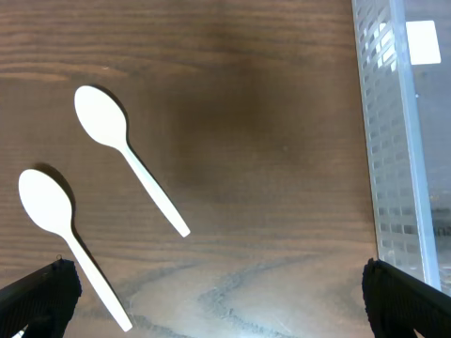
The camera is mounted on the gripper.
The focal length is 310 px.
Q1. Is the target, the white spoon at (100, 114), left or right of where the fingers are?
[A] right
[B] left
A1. [B]

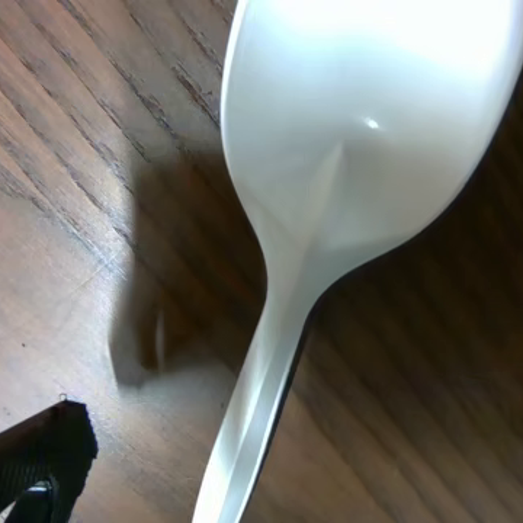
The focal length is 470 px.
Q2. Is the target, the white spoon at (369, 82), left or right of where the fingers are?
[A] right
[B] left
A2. [A]

